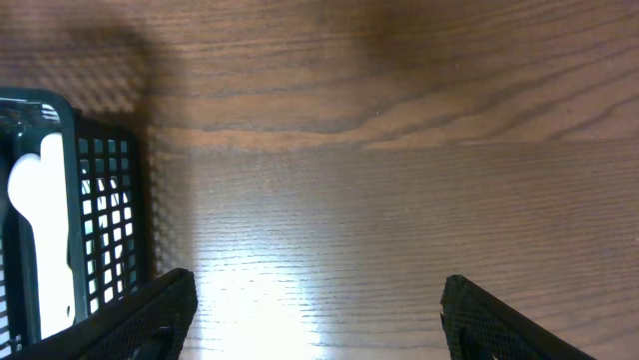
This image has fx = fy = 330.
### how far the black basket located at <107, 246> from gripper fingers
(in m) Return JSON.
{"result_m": 0.178}

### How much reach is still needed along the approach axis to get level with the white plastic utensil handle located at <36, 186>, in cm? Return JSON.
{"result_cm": 15.2}

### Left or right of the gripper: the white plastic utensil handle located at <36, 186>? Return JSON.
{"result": "left"}

